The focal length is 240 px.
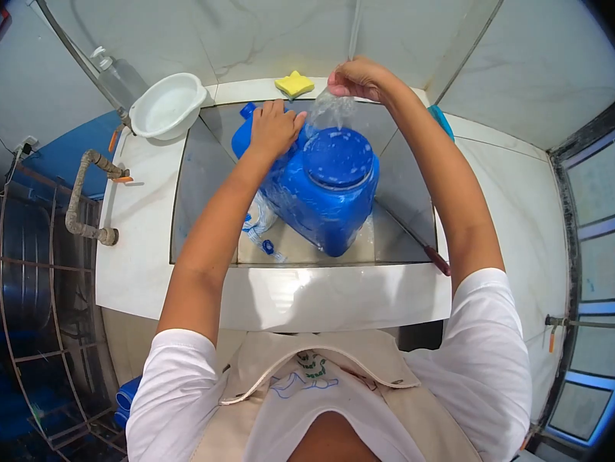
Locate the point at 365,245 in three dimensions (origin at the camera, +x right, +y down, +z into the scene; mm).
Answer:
(218, 54, 877)

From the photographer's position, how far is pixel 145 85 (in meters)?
0.444

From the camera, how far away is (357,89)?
1.052ft

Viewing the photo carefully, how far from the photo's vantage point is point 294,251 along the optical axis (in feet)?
2.871

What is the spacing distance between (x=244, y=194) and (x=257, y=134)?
0.127m

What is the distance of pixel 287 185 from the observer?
0.453m

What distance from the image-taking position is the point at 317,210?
43.2cm

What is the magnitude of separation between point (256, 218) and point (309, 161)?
532 mm

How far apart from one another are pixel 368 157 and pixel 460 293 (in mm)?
260

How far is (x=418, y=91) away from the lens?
22.15 inches

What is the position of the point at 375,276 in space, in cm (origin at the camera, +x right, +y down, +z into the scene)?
(13.6, 9.0, 45.3)

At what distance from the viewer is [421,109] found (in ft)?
0.800

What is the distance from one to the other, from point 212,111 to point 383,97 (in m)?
0.472

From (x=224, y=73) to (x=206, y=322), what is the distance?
0.589 meters

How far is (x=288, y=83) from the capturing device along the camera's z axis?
50.6 cm

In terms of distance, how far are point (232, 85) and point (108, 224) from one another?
0.506 metres

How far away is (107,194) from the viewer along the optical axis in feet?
1.562

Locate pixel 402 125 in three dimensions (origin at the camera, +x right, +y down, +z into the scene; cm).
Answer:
(12.6, -14.0, 27.4)
